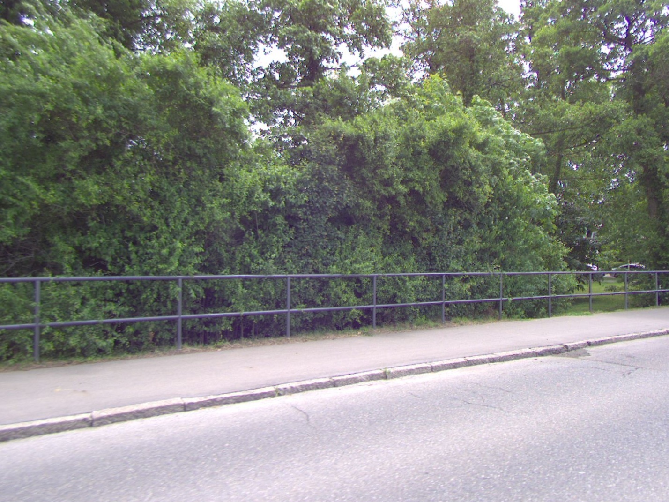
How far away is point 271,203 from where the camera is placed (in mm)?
8332

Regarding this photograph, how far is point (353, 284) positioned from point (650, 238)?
16.1m

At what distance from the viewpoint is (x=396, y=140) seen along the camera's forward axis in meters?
10.8

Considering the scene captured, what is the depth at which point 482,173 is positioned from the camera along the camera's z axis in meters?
11.1

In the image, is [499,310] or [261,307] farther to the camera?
[499,310]

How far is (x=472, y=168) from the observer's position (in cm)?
1083

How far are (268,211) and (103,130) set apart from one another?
305 cm

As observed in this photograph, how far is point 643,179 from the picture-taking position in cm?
2042

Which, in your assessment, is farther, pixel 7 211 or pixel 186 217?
pixel 186 217

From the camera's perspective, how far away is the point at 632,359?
7222 millimetres

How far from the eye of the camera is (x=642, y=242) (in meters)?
19.3

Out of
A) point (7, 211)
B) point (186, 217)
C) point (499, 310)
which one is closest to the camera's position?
point (7, 211)

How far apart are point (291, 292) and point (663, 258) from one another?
1732 centimetres

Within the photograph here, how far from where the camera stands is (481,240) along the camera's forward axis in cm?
1138

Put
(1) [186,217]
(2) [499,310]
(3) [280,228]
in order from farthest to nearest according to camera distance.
(2) [499,310]
(3) [280,228]
(1) [186,217]

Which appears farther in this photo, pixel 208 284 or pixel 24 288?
pixel 208 284

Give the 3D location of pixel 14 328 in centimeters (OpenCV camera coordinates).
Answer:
(-434, 101, 612)

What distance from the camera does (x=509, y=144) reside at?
12.7 meters

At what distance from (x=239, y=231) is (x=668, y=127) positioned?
19.8 m

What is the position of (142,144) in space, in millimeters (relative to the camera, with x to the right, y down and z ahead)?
(-3159, -1687, 7465)

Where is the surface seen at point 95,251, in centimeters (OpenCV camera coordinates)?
(-374, 1, 709)

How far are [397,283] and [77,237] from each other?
6.05 metres

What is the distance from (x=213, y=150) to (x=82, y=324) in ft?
11.5
